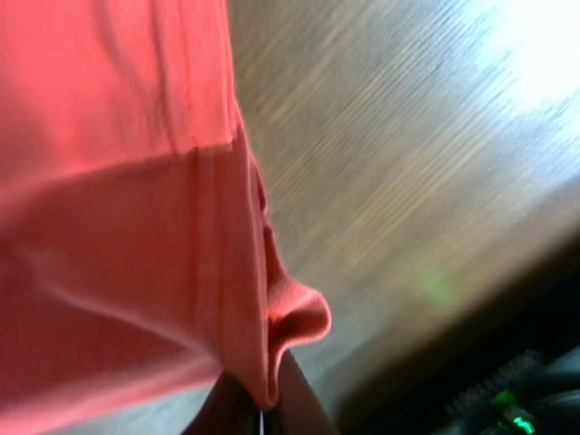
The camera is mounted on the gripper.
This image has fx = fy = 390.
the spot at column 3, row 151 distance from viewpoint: 10.4 centimeters
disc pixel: not found
